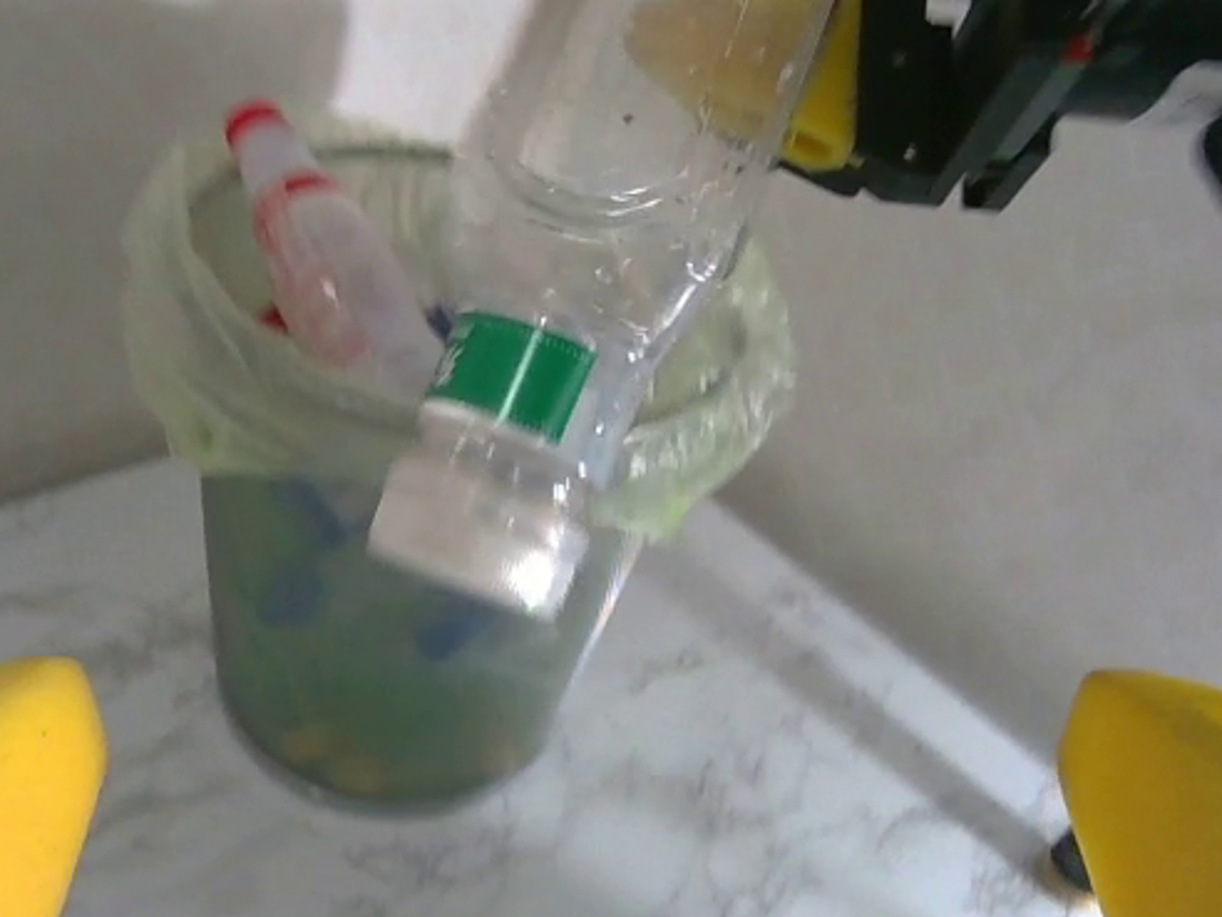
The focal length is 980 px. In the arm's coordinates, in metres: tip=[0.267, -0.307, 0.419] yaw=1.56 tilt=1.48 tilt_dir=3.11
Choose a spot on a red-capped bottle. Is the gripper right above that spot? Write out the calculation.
Red-capped bottle: pixel (314, 257)
Going straight down, the gripper lands: below the image
Offset right in the image ≈ -0.086 m
Offset up in the image ≈ 0.302 m
Image right, in the arm's axes = (cos(yaw), sin(yaw)) = (cos(1.56), sin(1.56)) = (0.011, 1.000)
Image up, in the arm's axes = (-sin(yaw), cos(yaw)) = (-1.000, 0.011)
Move = offset right * image right + offset up * image up = -0.086 * (0.011, 1.000) + 0.302 * (-1.000, 0.011) = (-0.303, -0.083) m
New position = tip + move = (0.267, -0.307) + (-0.303, -0.083) = (-0.036, -0.390) m
Length of the move = sqrt((-0.303)^2 + (-0.083)^2) = 0.314 m
Lined up (within 0.02 m)? 0.314 >= 0.02, so no
